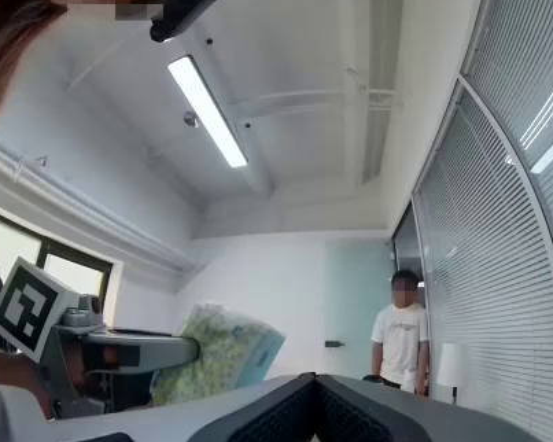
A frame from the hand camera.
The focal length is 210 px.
> How far away does the point at 478,236 sit from the point where this was shot (meters)? Digits only.
0.75
> Which is closest to the camera between the point at 450,374 and the point at 202,115?
point at 450,374
> Could you work out the distance between the point at 202,115 and the point at 478,236 (meters)? Digits only.
2.21
> Compared with the point at 271,99, is the point at 142,192 farther from the camera?
yes
